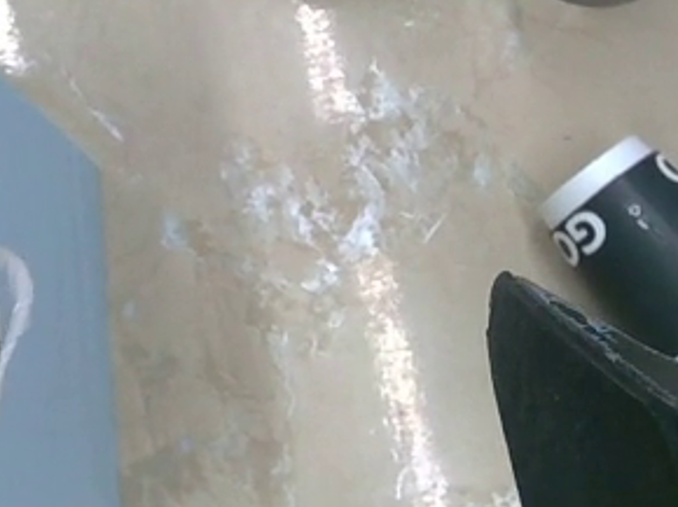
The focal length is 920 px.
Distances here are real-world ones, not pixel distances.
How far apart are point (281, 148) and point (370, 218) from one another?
61 millimetres

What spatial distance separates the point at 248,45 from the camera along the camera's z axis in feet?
1.655

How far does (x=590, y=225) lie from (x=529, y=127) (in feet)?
0.279

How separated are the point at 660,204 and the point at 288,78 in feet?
0.660

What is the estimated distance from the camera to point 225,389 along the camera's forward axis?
48.6 centimetres

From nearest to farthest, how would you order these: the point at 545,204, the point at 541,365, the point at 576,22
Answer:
the point at 541,365
the point at 545,204
the point at 576,22

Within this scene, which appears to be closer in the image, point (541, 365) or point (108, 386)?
point (541, 365)

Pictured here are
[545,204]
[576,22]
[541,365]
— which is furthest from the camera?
[576,22]

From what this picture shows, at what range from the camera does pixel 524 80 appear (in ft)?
1.681

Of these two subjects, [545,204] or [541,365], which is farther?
[545,204]

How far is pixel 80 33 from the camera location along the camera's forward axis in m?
0.499

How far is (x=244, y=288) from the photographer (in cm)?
49.1

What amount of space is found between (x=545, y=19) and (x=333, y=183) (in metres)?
0.151

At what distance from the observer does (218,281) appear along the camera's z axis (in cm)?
49.1

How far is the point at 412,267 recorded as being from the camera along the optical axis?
1.635 feet

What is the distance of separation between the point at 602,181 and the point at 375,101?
130 millimetres

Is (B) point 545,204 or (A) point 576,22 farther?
(A) point 576,22

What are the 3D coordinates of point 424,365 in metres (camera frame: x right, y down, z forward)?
(0.043, 0.058, 0.494)

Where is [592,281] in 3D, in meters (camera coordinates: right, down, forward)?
(0.122, 0.013, 0.462)

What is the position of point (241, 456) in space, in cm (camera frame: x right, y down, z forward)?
(-5.1, 10.5, 48.3)

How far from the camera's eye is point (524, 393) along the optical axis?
135 mm

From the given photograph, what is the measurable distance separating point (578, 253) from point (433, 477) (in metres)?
0.137

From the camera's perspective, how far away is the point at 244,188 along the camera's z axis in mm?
496
